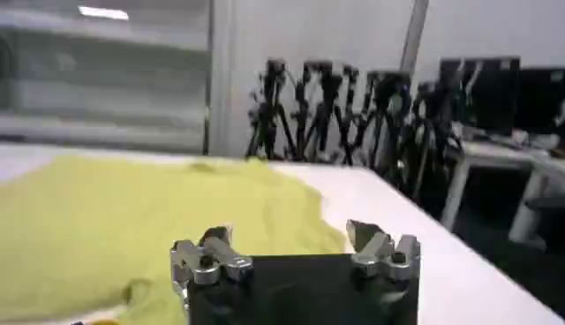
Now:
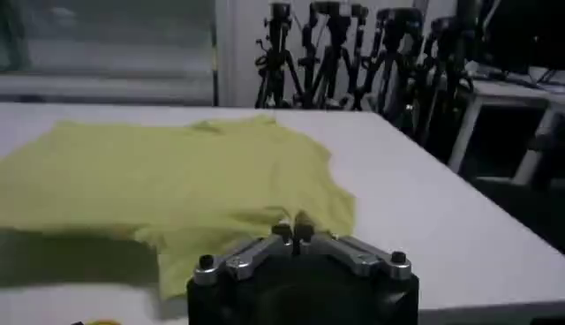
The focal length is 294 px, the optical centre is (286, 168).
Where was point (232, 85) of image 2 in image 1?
[224, 134]
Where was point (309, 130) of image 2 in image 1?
[299, 185]
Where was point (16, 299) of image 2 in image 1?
out of view
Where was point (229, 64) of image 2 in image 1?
[222, 115]
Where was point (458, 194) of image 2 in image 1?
[463, 264]
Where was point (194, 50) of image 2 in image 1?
[188, 99]
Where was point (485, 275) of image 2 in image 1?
out of view
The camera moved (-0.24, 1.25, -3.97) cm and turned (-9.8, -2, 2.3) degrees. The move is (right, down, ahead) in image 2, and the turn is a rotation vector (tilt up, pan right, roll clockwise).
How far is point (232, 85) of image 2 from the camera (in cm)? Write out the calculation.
Same point in image 1: (224, 134)
Lens distortion: small
With the camera's turn undone = (224, 134) rotated by (9.8, 2, -2.3) degrees = (230, 84)
Shift in x = 230 - 232 = -2 px, too small to triangulate
Estimated depth ~ 169.7 cm
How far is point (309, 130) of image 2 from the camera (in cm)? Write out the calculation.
Same point in image 1: (299, 185)
Lens distortion: small
With the camera's turn undone = (299, 185) rotated by (9.8, 2, -2.3) degrees = (309, 134)
Shift in y = 134 - 130 = 4 px, too small to triangulate
Estimated depth ~ 65.4 cm
